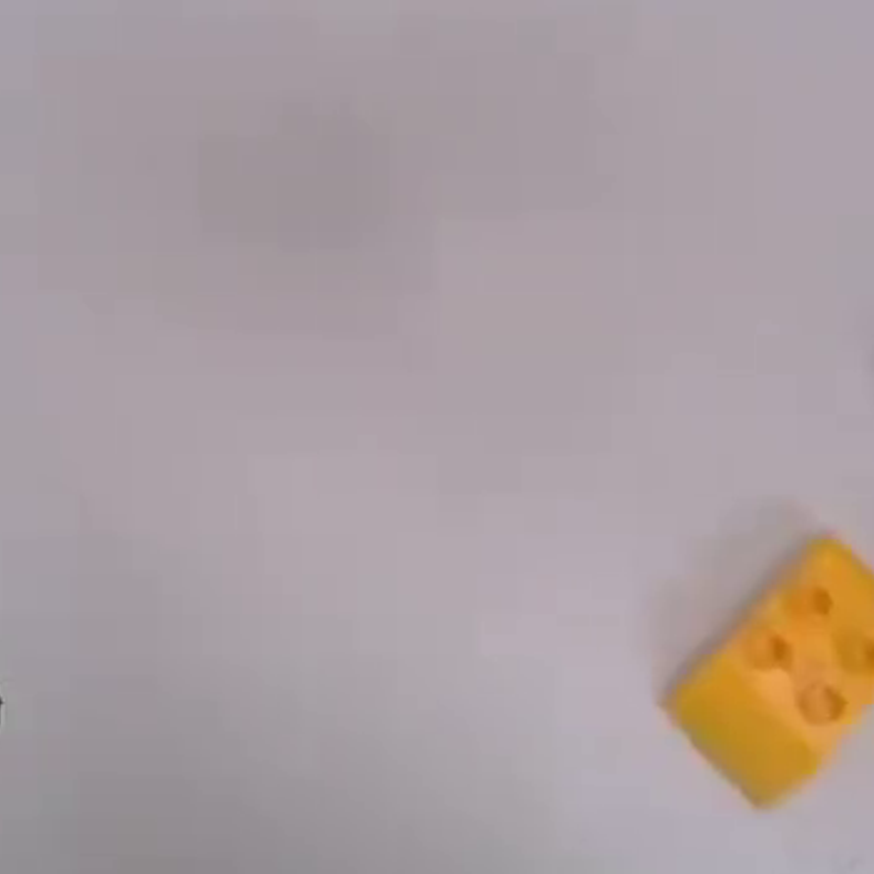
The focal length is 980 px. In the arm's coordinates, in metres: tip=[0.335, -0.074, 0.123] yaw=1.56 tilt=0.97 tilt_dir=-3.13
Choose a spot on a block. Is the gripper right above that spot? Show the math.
Block: at (772, 700)
Going straight down, the gripper lands at: (486, 774)
Gap right in the picture ~ 0.066 m
Gap up in the picture ~ 0.014 m
Picture right, in the arm's axes = (cos(yaw), sin(yaw)) = (cos(1.56), sin(1.56)) = (0.011, 1.000)
Picture up, in the arm's axes = (-sin(yaw), cos(yaw)) = (-1.000, 0.011)
Move = gap right * picture right + gap up * picture up = 0.066 * (0.011, 1.000) + 0.014 * (-1.000, 0.011) = (-0.013, 0.066) m
Goal = tip + move = (0.335, -0.074) + (-0.013, 0.066) = (0.322, -0.008) m
Length of the move = sqrt((-0.013)**2 + 0.066**2) = 0.067 m
Lined up (within 0.02 m)? 0.067 >= 0.02, so no
